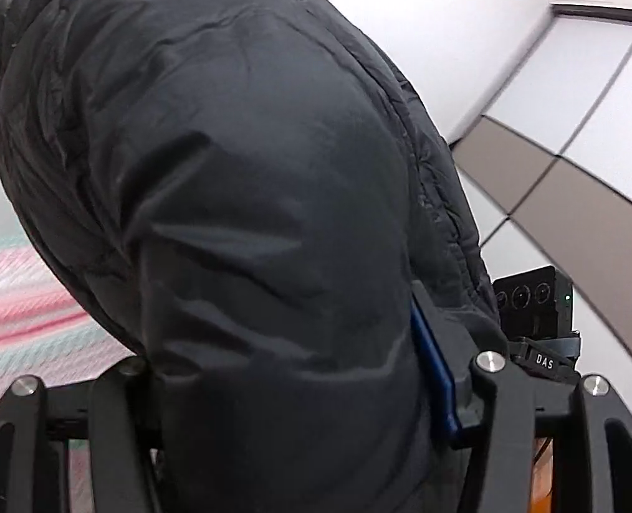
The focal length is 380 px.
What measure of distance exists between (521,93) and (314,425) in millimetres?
2007

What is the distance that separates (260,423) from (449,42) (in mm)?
2008

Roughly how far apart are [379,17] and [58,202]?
183.3 centimetres

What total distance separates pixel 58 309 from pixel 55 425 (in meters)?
0.48

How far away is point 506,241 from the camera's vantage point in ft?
4.32

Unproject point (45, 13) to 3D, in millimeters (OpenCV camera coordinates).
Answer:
(-93, -78, 87)

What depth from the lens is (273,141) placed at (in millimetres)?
75

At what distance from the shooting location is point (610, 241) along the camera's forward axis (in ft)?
3.03

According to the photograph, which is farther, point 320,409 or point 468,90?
point 468,90

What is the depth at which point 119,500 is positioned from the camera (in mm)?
49

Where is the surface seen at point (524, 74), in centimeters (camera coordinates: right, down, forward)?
(109.8, -90.7, 163.3)

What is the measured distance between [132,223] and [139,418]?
0.140 ft

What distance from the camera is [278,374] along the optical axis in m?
0.07

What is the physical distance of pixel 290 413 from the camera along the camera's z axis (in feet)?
0.22

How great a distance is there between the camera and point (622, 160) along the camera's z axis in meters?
0.98

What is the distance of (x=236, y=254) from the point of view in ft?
0.23

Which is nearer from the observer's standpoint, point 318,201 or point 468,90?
point 318,201

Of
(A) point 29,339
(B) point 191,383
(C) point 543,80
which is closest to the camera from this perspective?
(B) point 191,383

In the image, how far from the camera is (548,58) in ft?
4.95

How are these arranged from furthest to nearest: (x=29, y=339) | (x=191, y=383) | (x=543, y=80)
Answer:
(x=543, y=80)
(x=29, y=339)
(x=191, y=383)

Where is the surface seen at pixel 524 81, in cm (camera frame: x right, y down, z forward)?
(106.9, -84.9, 160.3)

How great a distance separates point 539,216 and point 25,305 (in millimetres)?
1457

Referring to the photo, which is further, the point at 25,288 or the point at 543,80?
the point at 543,80
